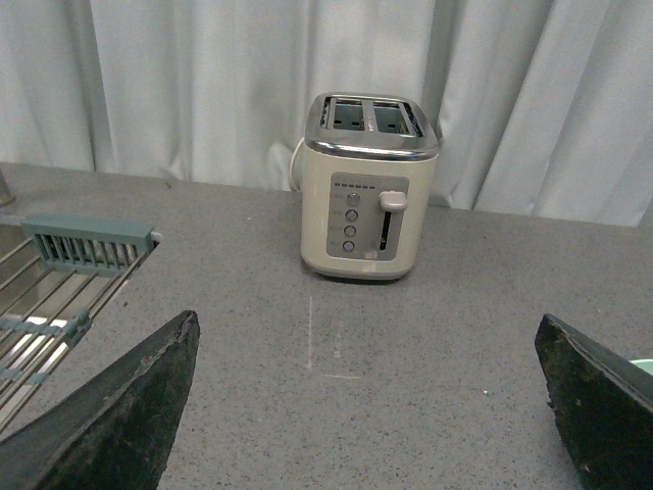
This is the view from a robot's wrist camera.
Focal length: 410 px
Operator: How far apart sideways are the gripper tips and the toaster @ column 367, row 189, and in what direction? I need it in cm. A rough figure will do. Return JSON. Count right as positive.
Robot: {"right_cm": 4}
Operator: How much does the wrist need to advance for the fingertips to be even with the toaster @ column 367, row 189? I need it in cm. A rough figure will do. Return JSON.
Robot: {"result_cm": 33}
